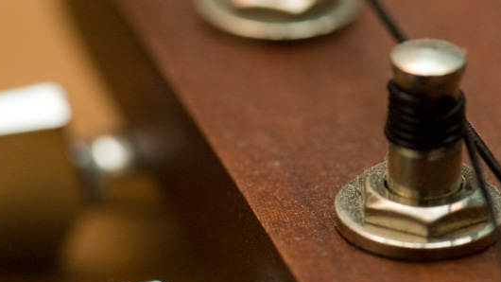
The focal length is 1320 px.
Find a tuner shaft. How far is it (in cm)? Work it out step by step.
Pixel: (422, 168)
Edges: (416, 259), (431, 40)
Span in the image = √((431 − 416)² + (259 − 40)²) = 220 px
Real span ≈ 1.8 cm
Depth = focal length × real span ÷ span in the image = 1320 × 1.8 ÷ 220 = 10.8 cm
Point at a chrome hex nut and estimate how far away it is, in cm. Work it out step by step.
Pixel: (421, 215)
Edges: (363, 202), (486, 214)
Span in the image = √((486 − 363)² + (214 − 202)²) = 124 px
Real span ≈ 1.0 cm
Depth = focal length × real span ÷ span in the image = 1320 × 1.0 ÷ 124 = 10.6 cm
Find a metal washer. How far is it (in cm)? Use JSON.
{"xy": [408, 241], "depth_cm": 10.9}
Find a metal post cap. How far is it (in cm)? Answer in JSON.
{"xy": [428, 67], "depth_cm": 10.5}
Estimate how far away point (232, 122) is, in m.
0.13
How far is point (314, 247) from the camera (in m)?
0.11
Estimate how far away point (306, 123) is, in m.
0.13
